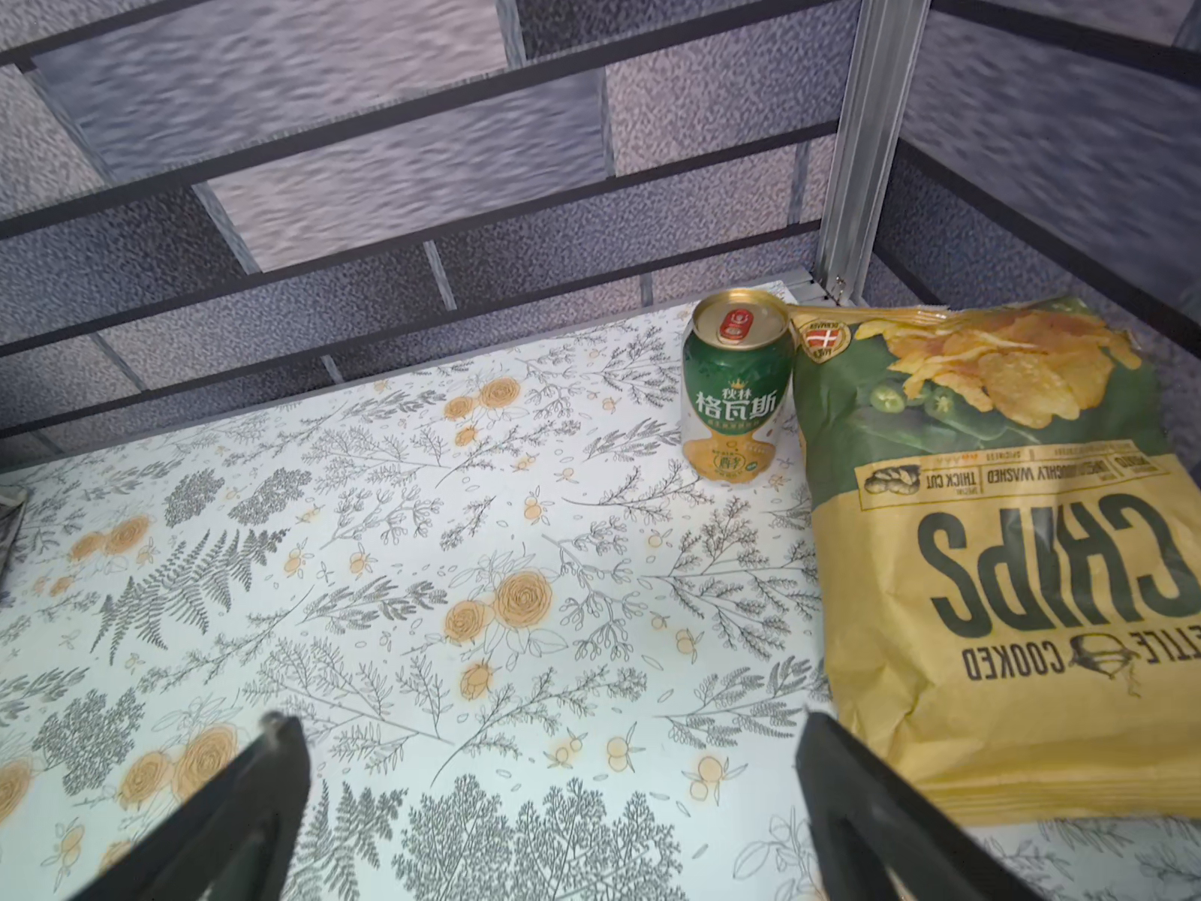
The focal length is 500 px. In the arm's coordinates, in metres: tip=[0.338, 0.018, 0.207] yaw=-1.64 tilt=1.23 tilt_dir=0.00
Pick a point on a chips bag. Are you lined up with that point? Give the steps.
Chips bag: at (1027, 546)
Going straight down, the gripper lands at: (636, 881)
Error right in the image ≈ 0.200 m
Error up in the image ≈ 0.106 m
Image right, in the arm's axes = (cos(yaw), sin(yaw)) = (cos(-1.64), sin(-1.64)) = (-0.069, -0.998)
Image up, in the arm's axes = (-sin(yaw), cos(yaw)) = (0.998, -0.069)
Move = error right × image right + error up × image up = 0.200 × (-0.069, -0.998) + 0.106 × (0.998, -0.069) = (0.092, -0.207) m
Target = tip + move = (0.338, 0.018) + (0.092, -0.207) = (0.430, -0.189) m
Distance to move = √(0.092² + (-0.207)²) = 0.227 m
Lined up (within 0.02 m)? 0.227 ≥ 0.02, so no
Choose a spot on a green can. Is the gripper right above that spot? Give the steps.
Green can: at (738, 398)
Going straight down, the gripper lands at: (636, 881)
Error right in the image ≈ 0.090 m
Error up in the image ≈ 0.200 m
Image right, in the arm's axes = (cos(yaw), sin(yaw)) = (cos(-1.64), sin(-1.64)) = (-0.069, -0.998)
Image up, in the arm's axes = (-sin(yaw), cos(yaw)) = (0.998, -0.069)
Move = error right × image right + error up × image up = 0.090 × (-0.069, -0.998) + 0.200 × (0.998, -0.069) = (0.193, -0.104) m
Target = tip + move = (0.338, 0.018) + (0.193, -0.104) = (0.531, -0.086) m
Distance to move = √(0.193² + (-0.104)²) = 0.219 m
Lined up (within 0.02 m)? 0.219 ≥ 0.02, so no
